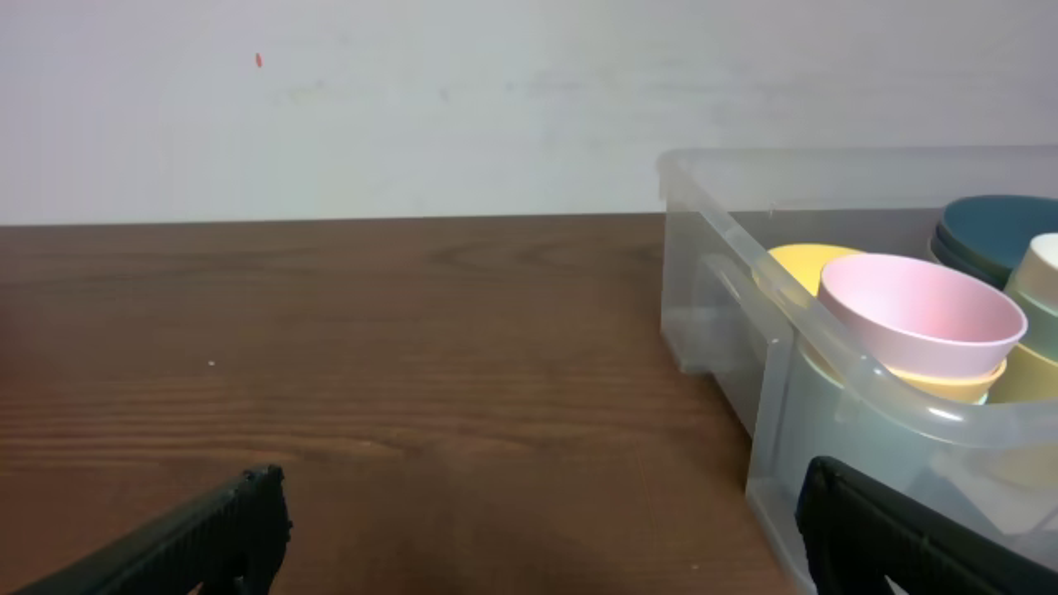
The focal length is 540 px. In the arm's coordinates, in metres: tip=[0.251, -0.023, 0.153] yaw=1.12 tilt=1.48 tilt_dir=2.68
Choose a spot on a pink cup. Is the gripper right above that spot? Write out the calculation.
Pink cup: pixel (921, 314)
Going straight down, the gripper lands: below the picture
Offset right in the picture ≈ 0.179 m
Offset up in the picture ≈ 0.138 m
Picture right, in the arm's axes = (cos(yaw), sin(yaw)) = (cos(1.12), sin(1.12)) = (0.436, 0.900)
Picture up, in the arm's axes = (-sin(yaw), cos(yaw)) = (-0.900, 0.436)
Move = offset right × picture right + offset up × picture up = 0.179 × (0.436, 0.900) + 0.138 × (-0.900, 0.436) = (-0.046, 0.221) m
New position = tip + move = (0.251, -0.023) + (-0.046, 0.221) = (0.205, 0.198) m
Length of the move = √((-0.046)² + 0.221²) = 0.226 m
Lined up (within 0.02 m)? 0.226 ≥ 0.02, so no
